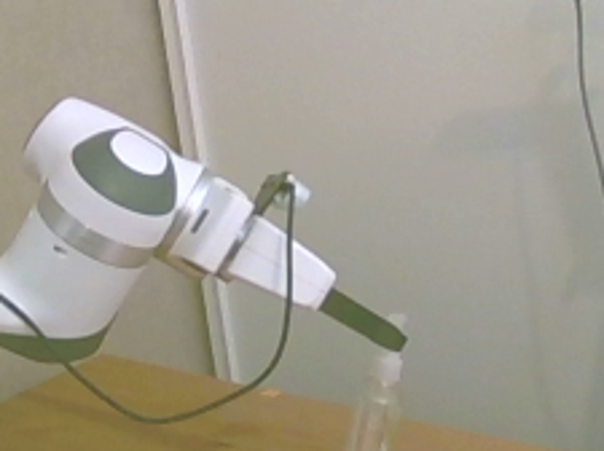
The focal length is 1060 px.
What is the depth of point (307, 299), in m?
0.803
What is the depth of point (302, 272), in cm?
80.1
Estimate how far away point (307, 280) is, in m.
0.801
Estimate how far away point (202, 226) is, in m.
0.825
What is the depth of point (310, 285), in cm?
80.1
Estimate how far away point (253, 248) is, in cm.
80.2
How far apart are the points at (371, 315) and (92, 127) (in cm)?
28.0
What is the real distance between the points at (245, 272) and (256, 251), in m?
0.018
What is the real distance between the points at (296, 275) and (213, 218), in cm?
7.8
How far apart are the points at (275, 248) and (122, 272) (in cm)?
11.6
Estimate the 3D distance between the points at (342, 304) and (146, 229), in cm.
20.4
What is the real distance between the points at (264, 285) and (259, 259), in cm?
2.1
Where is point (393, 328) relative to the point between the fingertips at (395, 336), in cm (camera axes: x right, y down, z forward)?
-0.4, -0.8, -1.0
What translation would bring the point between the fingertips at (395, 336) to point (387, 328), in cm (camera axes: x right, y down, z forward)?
-0.8, -0.8, -1.1
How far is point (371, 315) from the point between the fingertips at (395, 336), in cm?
3.5
